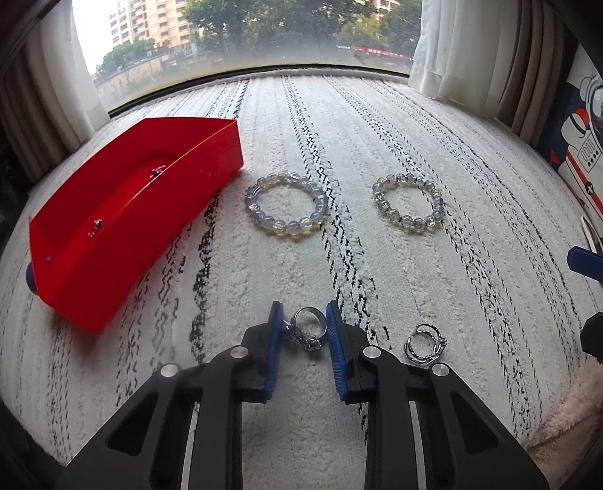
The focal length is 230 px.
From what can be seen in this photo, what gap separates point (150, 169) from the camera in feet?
0.745

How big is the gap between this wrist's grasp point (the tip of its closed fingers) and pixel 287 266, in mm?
32

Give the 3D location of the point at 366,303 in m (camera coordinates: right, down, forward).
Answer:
(0.040, 0.031, 0.134)

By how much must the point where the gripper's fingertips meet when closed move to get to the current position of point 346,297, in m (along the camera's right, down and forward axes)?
(0.028, -0.007, 0.005)

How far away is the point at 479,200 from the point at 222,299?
0.865ft

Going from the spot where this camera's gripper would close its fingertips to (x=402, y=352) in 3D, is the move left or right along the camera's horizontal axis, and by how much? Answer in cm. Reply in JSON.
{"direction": "right", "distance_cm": 5.8}

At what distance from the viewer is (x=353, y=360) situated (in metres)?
0.077

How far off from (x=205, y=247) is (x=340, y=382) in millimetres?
129

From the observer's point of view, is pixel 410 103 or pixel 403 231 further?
pixel 410 103

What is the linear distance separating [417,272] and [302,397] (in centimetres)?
10.8

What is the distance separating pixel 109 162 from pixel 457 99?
2.582 ft

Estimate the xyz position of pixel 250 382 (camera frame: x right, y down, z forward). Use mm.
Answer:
(-17, 45, 68)

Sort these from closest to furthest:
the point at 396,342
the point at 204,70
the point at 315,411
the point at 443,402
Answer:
the point at 443,402 < the point at 315,411 < the point at 396,342 < the point at 204,70

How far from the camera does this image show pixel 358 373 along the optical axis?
72 millimetres

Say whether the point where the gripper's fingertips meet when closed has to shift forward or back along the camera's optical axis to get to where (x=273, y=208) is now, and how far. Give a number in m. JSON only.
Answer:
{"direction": "forward", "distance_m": 0.050}

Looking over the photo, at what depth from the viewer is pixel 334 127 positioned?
0.269 m

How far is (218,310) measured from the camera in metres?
0.131

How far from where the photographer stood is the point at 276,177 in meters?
0.194

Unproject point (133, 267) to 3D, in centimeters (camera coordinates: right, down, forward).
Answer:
(-11.9, 1.2, 13.4)

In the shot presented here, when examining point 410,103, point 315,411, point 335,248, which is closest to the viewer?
point 315,411

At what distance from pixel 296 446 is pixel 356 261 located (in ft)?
0.388

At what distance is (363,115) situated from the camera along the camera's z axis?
0.304 m

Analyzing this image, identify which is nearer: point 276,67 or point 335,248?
point 335,248

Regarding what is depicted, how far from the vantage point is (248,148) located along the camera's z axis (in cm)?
23.9

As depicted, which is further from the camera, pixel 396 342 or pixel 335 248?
pixel 335 248

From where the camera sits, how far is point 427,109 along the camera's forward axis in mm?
362

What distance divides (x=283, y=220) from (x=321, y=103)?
11.13 inches
